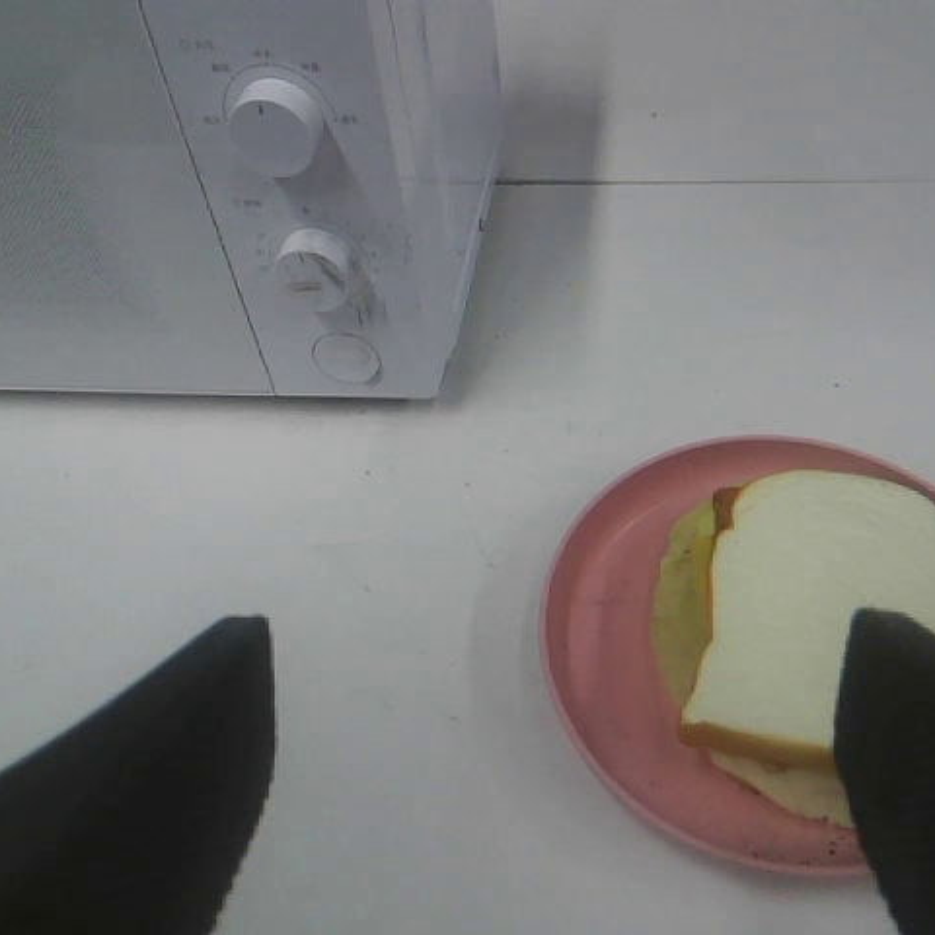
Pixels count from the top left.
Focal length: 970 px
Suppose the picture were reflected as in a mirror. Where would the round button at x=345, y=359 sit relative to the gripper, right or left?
Right.

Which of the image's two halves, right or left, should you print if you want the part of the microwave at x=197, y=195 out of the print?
Right.

